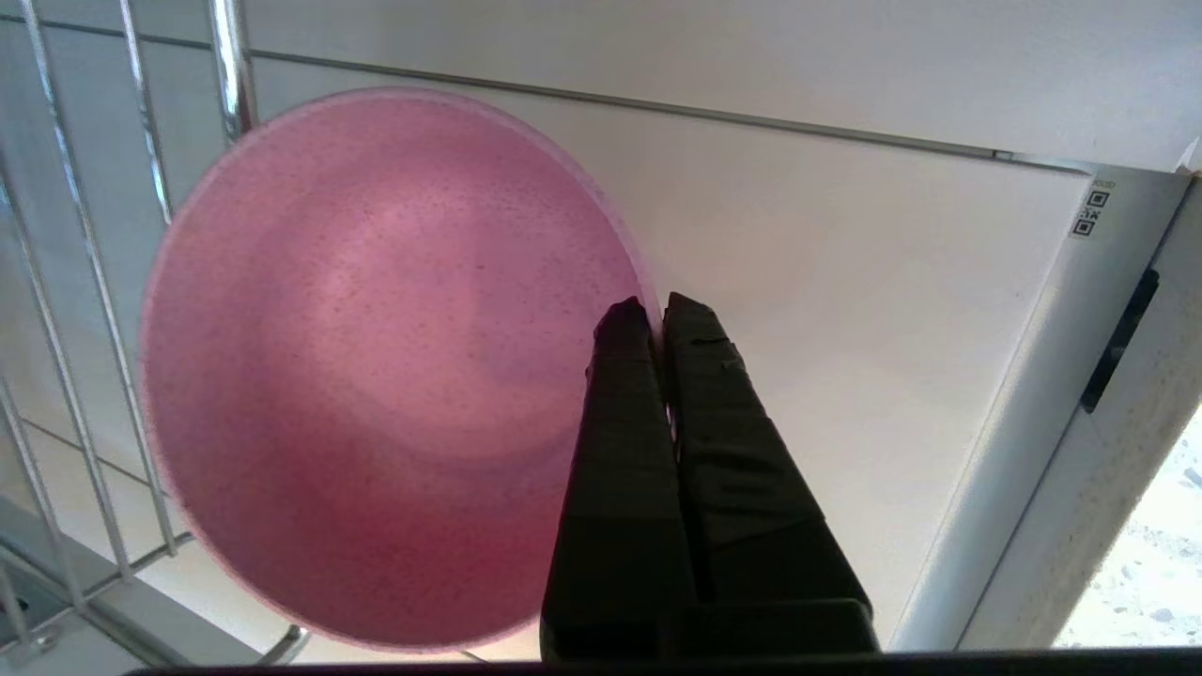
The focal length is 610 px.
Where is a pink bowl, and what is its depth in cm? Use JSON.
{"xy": [376, 367], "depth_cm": 18.8}
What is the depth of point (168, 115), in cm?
30.2
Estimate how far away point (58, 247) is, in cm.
39.9
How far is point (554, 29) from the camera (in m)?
0.198
